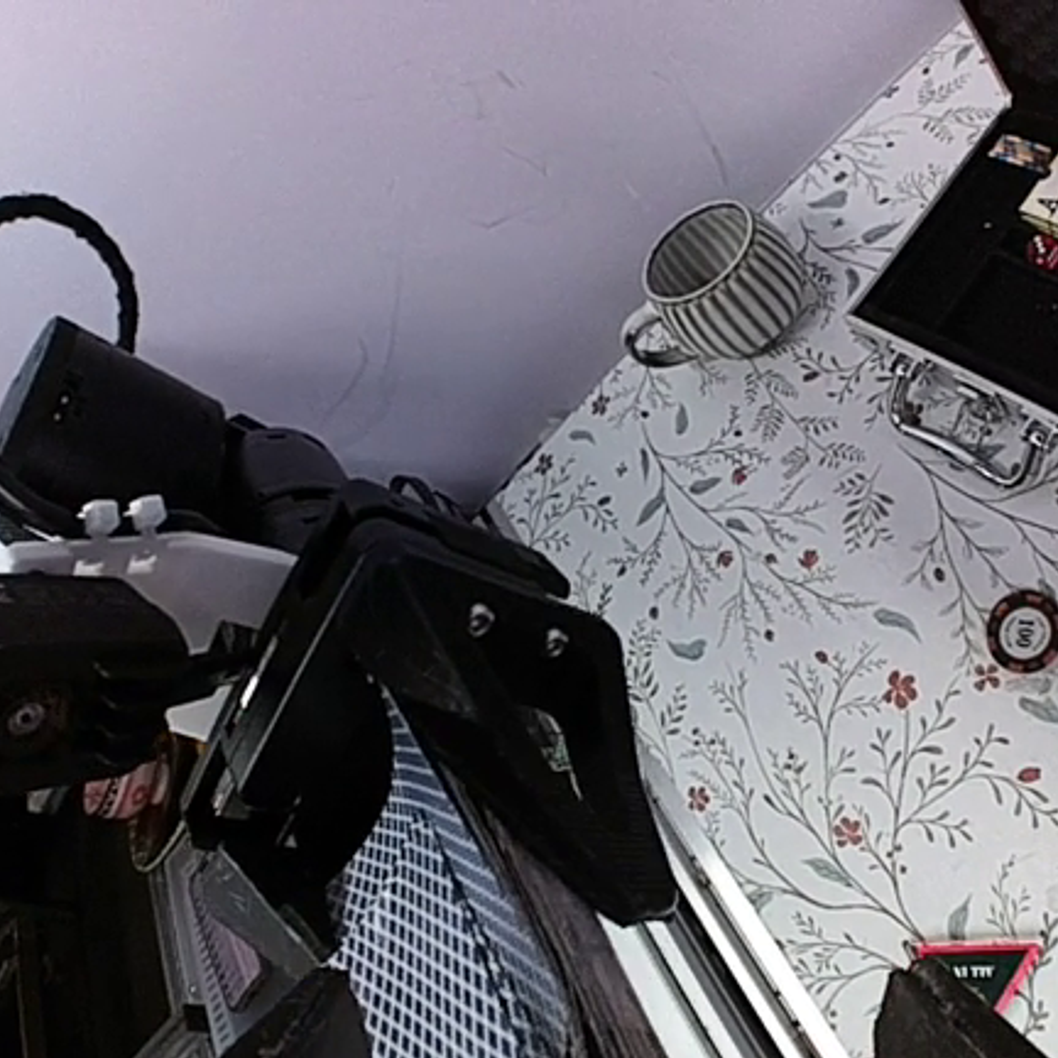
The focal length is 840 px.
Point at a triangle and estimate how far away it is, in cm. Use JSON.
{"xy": [990, 968], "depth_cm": 32.7}
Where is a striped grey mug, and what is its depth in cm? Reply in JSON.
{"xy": [731, 295], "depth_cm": 49.1}
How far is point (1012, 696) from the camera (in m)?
0.370
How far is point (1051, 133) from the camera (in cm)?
41.9
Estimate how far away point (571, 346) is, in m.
0.679
